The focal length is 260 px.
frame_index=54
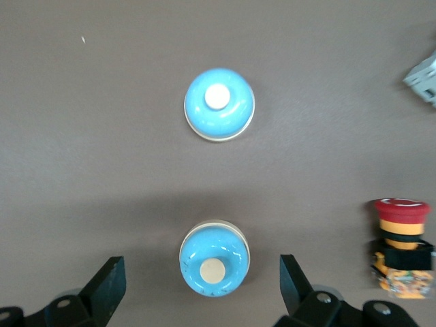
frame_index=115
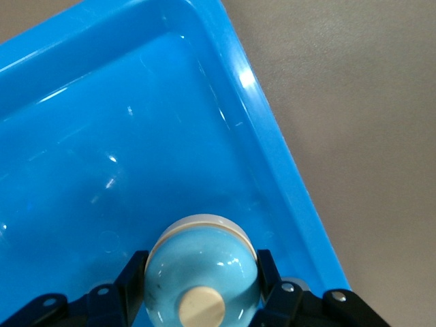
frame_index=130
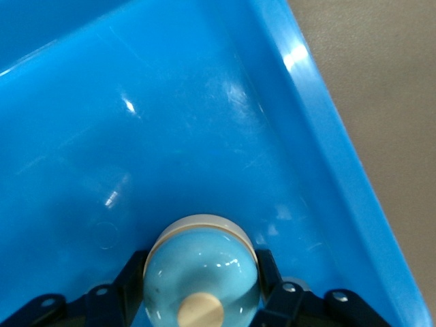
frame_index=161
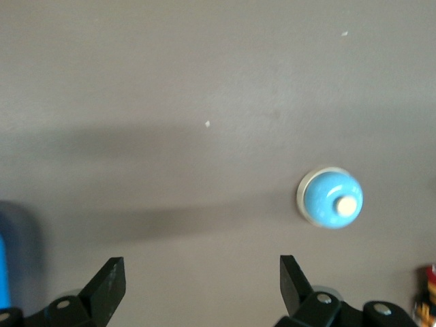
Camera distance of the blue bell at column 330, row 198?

0.25m

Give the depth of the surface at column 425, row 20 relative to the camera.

0.27m

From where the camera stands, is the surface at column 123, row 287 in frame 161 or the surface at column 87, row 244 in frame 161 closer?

the surface at column 123, row 287 in frame 161

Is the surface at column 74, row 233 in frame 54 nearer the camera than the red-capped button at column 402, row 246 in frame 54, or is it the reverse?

the red-capped button at column 402, row 246 in frame 54

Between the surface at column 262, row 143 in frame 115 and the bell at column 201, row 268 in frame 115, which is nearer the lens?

the bell at column 201, row 268 in frame 115

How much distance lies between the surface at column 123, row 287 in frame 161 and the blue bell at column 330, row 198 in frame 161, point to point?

0.20m

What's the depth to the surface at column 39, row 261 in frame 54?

0.25m

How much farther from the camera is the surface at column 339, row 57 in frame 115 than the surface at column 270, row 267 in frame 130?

0.05m

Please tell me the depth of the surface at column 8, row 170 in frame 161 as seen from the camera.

0.25m

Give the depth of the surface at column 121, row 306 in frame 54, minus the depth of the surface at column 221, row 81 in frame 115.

0.09m

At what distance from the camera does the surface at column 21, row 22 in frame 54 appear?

0.26m

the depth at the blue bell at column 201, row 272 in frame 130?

0.12m

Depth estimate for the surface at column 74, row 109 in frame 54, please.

0.25m

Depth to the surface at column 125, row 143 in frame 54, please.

0.25m

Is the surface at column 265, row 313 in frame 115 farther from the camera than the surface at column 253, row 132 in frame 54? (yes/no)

no

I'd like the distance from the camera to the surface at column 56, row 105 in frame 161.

0.24m

